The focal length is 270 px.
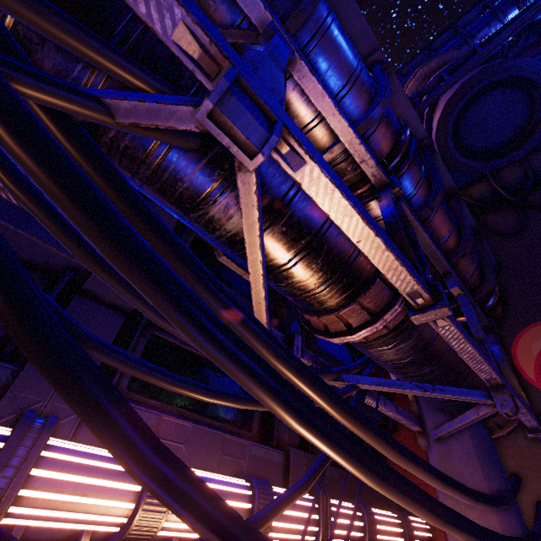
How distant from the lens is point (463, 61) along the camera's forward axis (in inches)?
201

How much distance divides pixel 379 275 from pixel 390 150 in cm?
253

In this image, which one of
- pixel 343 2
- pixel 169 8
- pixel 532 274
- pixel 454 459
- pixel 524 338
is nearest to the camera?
pixel 169 8

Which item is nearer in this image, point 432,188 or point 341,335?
point 341,335

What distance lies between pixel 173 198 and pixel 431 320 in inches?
112

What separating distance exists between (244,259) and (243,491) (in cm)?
386

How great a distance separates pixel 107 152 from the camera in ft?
6.63

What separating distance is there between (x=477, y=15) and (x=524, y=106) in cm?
3106

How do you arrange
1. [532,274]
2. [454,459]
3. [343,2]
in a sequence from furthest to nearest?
[532,274] > [454,459] > [343,2]

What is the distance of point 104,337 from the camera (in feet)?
15.1

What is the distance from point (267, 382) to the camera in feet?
4.62

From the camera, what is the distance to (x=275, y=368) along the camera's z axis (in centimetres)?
198

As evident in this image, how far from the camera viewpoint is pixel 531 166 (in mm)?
8633

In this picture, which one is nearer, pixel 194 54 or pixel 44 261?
pixel 194 54

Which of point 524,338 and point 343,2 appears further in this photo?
point 524,338

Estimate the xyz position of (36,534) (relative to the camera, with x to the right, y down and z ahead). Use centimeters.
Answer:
(-255, 288, 295)

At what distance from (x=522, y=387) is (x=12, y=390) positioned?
8.97 metres

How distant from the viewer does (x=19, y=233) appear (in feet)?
13.3

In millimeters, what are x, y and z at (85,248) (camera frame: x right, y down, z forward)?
(-1432, -167, 2098)

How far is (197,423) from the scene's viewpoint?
4762mm

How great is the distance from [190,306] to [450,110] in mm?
8825

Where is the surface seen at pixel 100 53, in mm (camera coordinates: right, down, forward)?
(-852, -1084, 1353)

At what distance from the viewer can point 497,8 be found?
23672 millimetres
